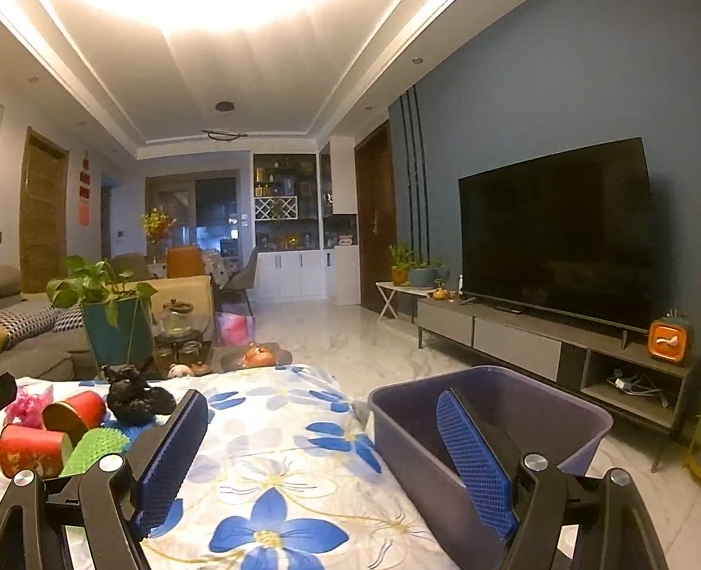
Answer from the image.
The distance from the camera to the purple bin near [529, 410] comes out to 0.4 meters.
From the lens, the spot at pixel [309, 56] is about 2.7 meters away.
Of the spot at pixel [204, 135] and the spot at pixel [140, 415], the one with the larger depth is the spot at pixel [204, 135].
